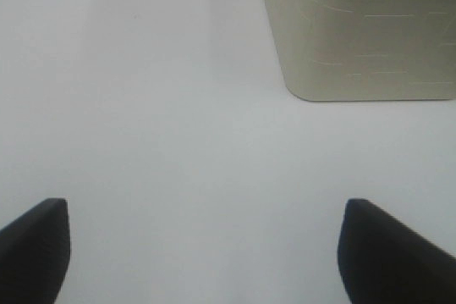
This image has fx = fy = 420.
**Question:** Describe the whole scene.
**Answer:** A plain, pale grey-white surface fills most of the view. A greenish-beige object with a rounded corner is partly visible at the top right. Two dark gripper fingers show at the lower left and lower right corners.

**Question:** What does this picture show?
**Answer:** It shows a mostly bare pale surface with part of a greenish-beige object at the top right and two dark gripper fingers at the bottom corners.

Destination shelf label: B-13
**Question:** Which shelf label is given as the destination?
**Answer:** The destination shelf label is B-13.

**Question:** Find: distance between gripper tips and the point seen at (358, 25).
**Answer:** 0.332 metres

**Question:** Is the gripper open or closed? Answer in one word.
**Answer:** Open

